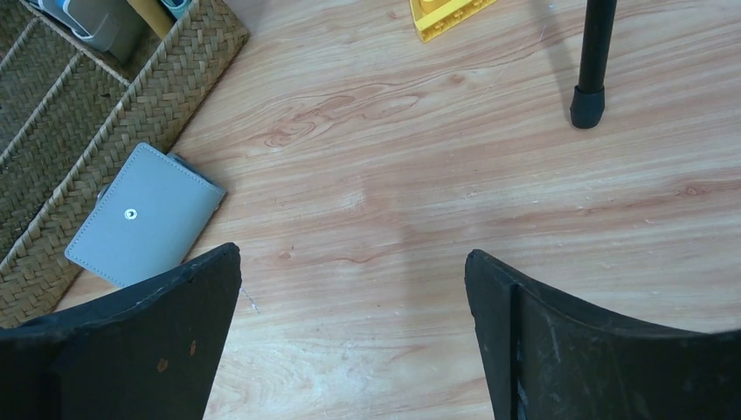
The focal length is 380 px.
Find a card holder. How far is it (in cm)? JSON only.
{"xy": [144, 214], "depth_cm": 28.6}
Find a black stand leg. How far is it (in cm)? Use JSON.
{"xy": [590, 61], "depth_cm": 20.5}
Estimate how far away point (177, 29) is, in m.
0.29
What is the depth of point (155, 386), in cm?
8.9
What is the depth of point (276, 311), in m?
0.27
